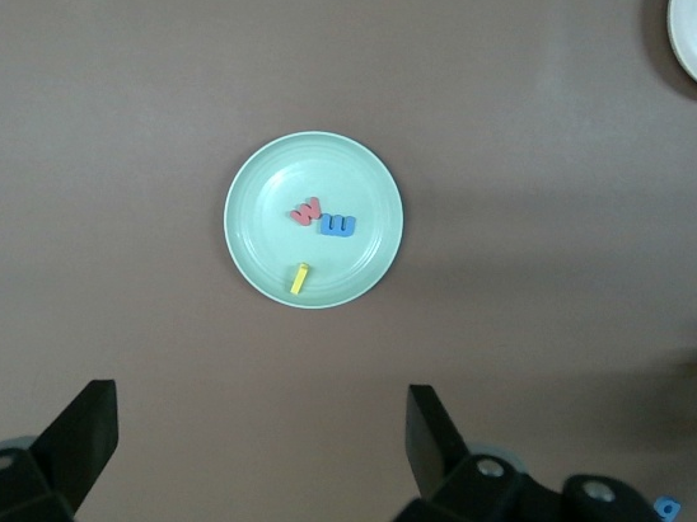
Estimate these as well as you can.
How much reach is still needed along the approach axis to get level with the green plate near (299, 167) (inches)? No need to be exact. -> 16
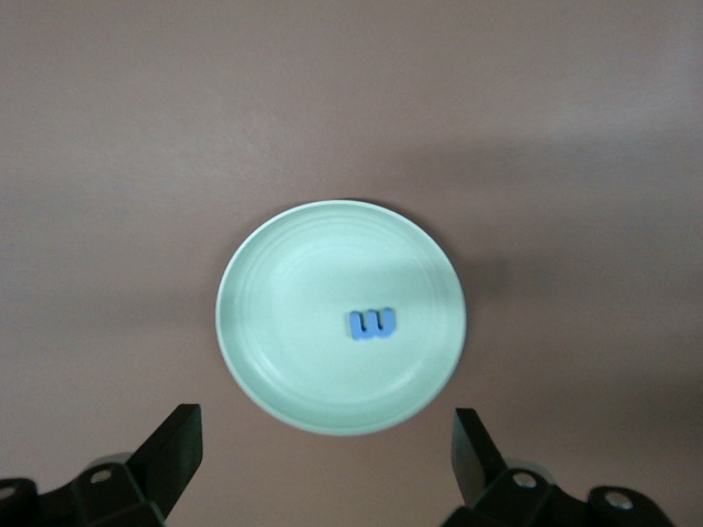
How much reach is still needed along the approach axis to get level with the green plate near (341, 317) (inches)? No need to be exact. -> 8
